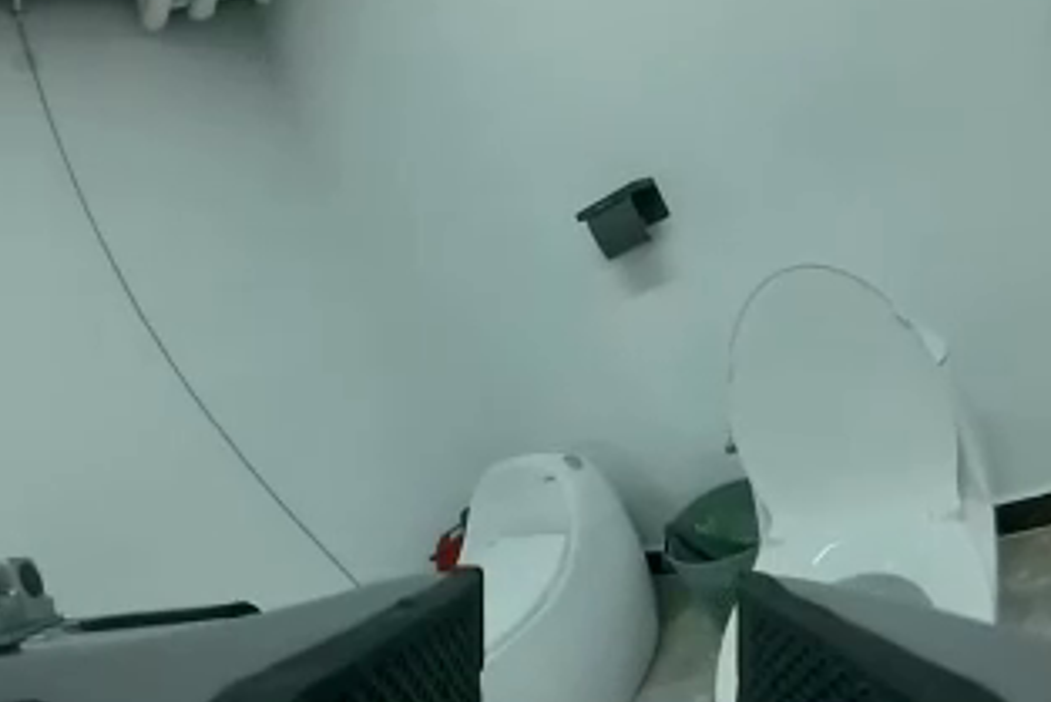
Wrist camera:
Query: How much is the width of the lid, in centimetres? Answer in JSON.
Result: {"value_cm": 34.0}
